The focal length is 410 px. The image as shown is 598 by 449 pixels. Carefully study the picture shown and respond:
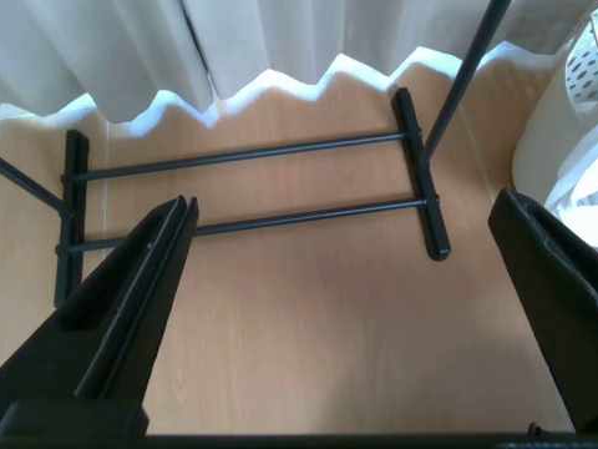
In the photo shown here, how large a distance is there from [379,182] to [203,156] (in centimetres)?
39.8

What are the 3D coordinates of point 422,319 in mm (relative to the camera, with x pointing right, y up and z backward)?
(242, -185, -790)

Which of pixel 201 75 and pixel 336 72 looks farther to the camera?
pixel 336 72

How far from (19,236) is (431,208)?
0.883 metres

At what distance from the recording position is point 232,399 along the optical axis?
760mm

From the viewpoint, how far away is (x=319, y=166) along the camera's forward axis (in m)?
0.922

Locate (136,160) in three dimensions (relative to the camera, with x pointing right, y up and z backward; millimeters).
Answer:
(-372, 149, -955)

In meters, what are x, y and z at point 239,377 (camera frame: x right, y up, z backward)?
(-0.110, -0.286, -0.773)

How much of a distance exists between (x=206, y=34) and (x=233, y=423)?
2.351 feet

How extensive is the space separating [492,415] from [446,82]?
29.28 inches

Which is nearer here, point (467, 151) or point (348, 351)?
point (348, 351)

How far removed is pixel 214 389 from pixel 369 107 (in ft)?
2.306

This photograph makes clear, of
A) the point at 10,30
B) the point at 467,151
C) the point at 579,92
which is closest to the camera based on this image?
the point at 579,92

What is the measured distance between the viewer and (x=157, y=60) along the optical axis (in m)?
0.844

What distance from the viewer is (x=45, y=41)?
752 mm

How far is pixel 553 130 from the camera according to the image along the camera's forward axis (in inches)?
26.32

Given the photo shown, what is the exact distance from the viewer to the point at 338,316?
2.633ft

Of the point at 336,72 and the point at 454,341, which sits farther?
the point at 336,72

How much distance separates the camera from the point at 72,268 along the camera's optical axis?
2.780 feet

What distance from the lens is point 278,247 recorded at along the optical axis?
2.823 ft

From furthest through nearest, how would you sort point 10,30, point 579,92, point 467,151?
point 467,151 > point 10,30 > point 579,92

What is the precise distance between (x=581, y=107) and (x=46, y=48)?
3.076 feet

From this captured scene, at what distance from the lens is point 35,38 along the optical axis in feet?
2.482
